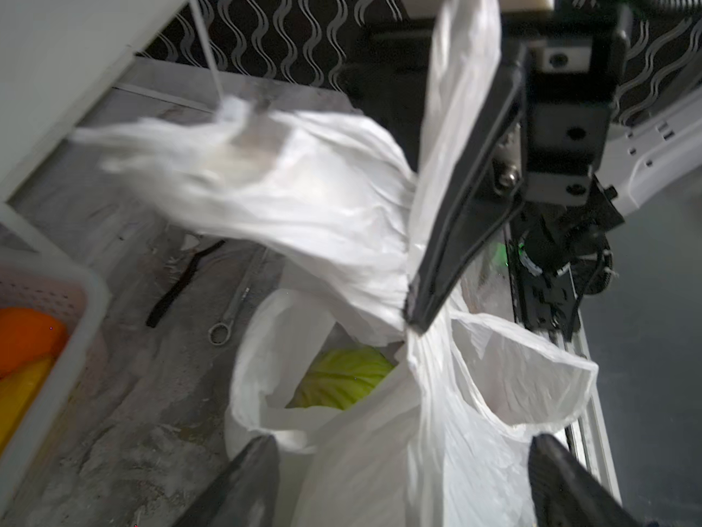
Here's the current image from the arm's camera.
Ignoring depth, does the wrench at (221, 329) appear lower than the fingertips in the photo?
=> No.
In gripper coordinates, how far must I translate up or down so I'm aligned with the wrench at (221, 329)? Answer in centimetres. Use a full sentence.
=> The up/down offset of the wrench at (221, 329) from the tool axis, in the gripper's frame, is 15.7 centimetres down.
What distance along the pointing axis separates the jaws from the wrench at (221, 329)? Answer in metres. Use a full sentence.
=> The along-axis distance from the fingertips to the wrench at (221, 329) works out to 0.251 metres.
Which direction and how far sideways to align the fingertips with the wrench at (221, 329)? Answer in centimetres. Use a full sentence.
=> Laterally, the wrench at (221, 329) lies away from the gripper tips by 19.1 centimetres to the left.
